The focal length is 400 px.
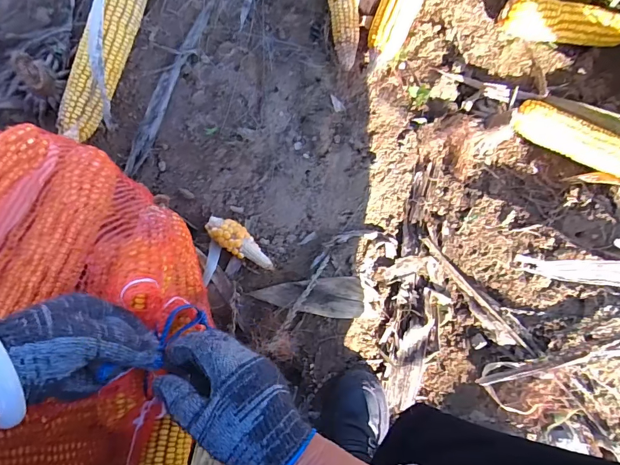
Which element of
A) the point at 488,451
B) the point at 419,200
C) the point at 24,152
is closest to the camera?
the point at 24,152

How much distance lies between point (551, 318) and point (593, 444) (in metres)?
0.17

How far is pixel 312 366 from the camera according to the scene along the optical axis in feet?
1.83

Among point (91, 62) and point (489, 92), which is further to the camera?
point (489, 92)

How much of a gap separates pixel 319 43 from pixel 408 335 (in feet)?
1.41

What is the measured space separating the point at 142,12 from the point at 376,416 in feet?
1.97

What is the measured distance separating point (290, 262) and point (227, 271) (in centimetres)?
8.9

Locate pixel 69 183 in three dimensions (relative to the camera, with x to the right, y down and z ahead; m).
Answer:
(-0.221, -0.043, 0.360)

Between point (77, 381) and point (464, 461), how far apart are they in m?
0.36

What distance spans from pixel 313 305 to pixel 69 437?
1.048ft

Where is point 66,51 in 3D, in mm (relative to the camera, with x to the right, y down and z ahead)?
(-309, -226, 510)

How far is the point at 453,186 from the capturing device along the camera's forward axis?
0.62m

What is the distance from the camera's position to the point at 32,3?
0.51 m

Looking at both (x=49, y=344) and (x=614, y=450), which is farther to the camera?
(x=614, y=450)

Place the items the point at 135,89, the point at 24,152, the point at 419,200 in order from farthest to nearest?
the point at 419,200
the point at 135,89
the point at 24,152

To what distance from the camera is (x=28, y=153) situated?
340 millimetres

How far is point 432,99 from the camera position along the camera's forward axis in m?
0.61

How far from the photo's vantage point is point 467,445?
1.304 ft

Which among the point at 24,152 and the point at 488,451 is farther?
the point at 488,451

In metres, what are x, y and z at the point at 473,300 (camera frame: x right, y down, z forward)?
(0.236, 0.101, 0.591)

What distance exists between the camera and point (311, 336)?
565mm

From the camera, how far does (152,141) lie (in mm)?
526

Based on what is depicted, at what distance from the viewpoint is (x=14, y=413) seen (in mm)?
239
